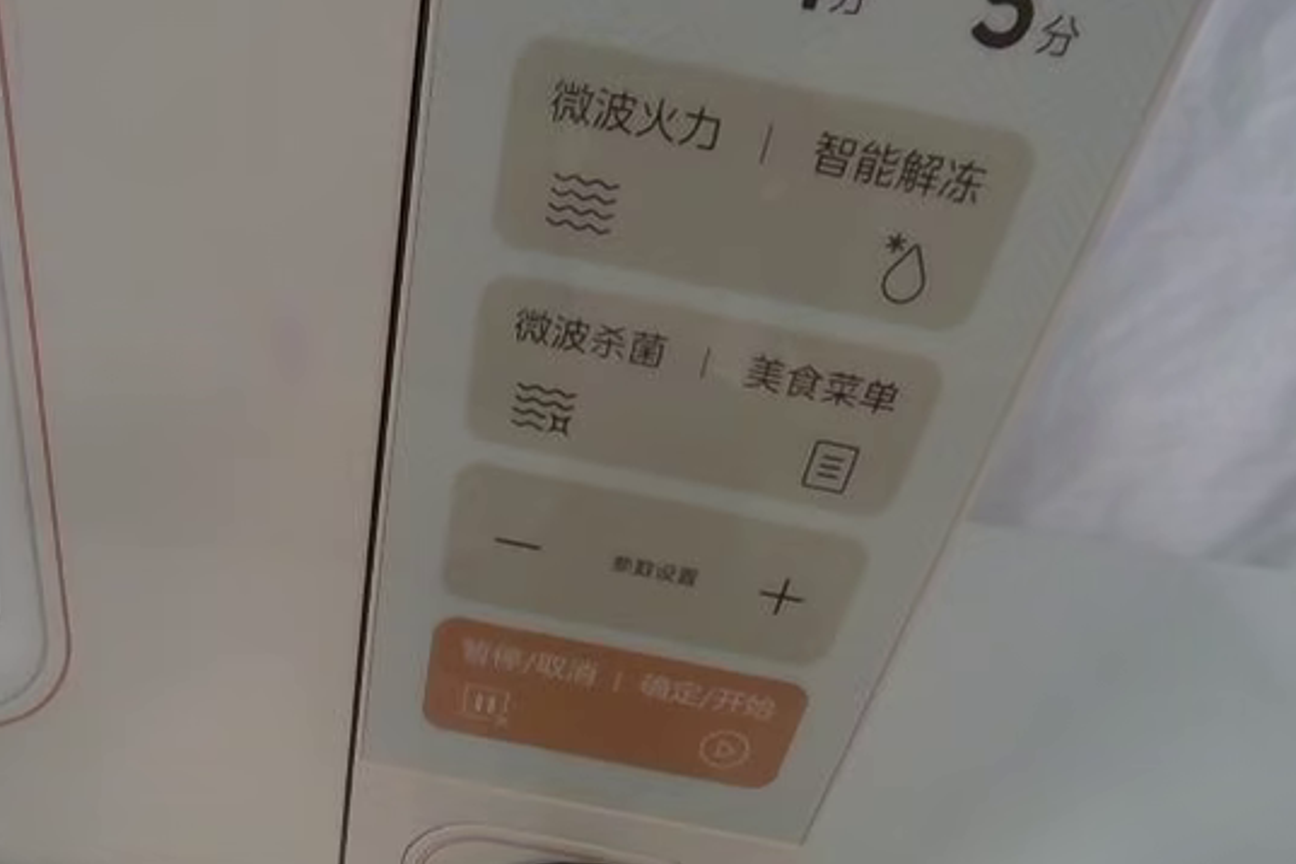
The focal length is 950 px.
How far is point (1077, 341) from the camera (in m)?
0.466
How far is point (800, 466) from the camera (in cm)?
12.6
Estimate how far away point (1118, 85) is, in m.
0.101
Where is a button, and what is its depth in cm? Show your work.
Position in the image: (578, 553)
Opposite edges: (452, 528), (845, 605)
Size in the image = sqrt((845 - 452)^2 + (605 - 528)^2) = 400 px
Physical size ≈ 5.8 cm
Distance = focal length * physical size / size in the image = 950 * 5.8 / 400 = 13.8 cm
